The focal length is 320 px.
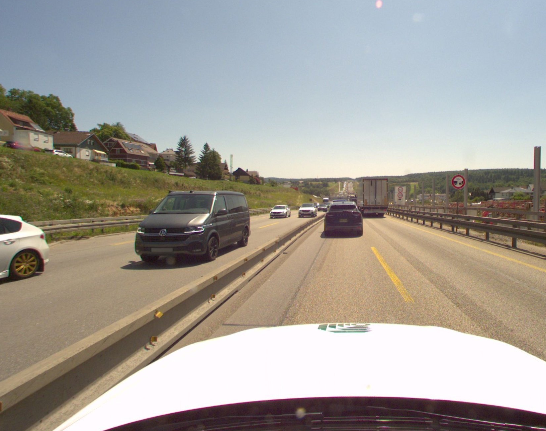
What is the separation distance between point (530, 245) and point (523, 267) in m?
4.20

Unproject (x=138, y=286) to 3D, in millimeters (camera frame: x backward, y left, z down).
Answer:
(-6857, 2421, 1309)

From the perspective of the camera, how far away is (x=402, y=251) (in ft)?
31.2

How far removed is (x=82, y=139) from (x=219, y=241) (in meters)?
90.7

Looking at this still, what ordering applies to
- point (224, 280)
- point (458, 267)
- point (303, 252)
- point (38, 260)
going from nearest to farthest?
point (224, 280), point (458, 267), point (38, 260), point (303, 252)

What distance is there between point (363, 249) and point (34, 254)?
8.24 m

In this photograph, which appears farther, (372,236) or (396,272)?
(372,236)

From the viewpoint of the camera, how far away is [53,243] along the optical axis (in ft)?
28.8

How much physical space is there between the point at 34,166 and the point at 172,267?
44.5 m

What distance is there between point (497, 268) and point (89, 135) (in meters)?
99.1

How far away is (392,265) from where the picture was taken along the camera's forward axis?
24.0 feet

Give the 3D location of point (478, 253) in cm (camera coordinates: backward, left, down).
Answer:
(-824, -588, 112)

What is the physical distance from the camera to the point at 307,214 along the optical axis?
118 feet

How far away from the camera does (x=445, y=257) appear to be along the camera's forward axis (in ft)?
26.2

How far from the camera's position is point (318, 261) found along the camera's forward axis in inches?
331

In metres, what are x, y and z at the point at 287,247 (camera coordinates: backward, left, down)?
(-11.17, -0.60, 1.06)

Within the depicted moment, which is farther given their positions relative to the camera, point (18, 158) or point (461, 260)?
point (18, 158)

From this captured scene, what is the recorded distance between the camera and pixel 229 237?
1059cm

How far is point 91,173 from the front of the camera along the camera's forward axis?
54074 mm

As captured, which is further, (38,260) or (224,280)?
(38,260)

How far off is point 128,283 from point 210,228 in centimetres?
294

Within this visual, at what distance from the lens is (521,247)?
29.4ft

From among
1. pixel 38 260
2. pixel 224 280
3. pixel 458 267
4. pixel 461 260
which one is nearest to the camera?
pixel 224 280
